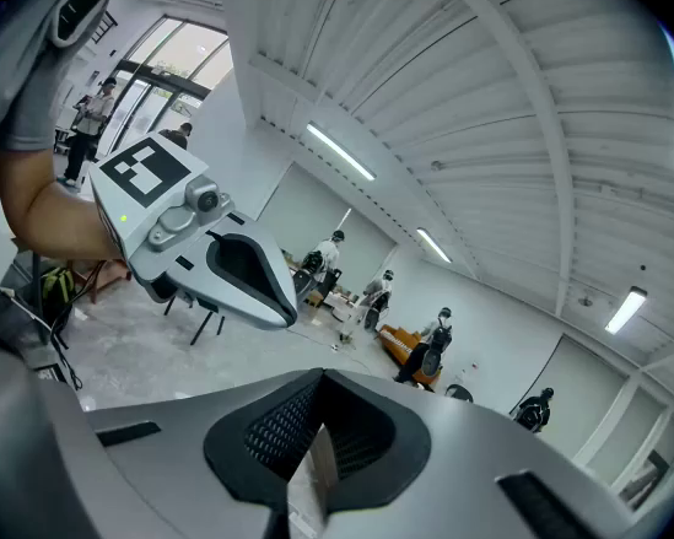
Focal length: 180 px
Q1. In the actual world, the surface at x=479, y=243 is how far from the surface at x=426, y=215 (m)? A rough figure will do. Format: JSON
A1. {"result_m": 1.0}

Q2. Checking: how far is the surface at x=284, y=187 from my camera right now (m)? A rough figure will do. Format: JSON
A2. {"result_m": 3.6}

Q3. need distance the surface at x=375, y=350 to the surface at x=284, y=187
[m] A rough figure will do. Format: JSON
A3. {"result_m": 4.0}

